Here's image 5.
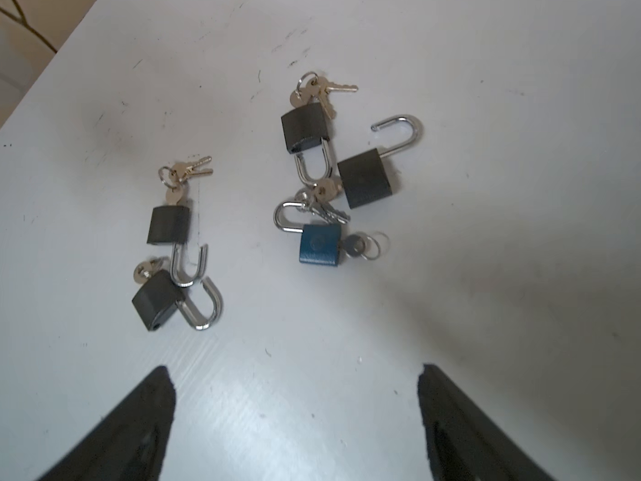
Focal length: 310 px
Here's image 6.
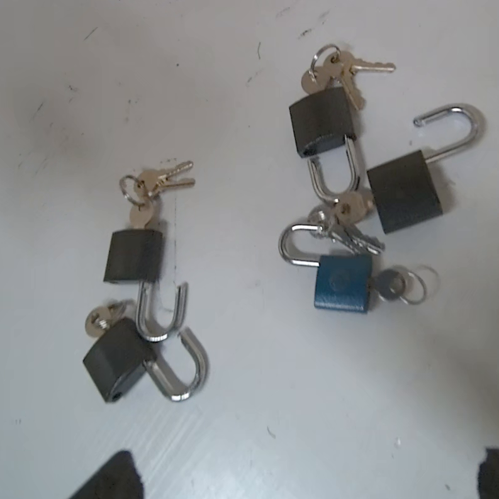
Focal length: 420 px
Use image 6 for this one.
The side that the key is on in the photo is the left.
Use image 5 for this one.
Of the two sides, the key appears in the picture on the left.
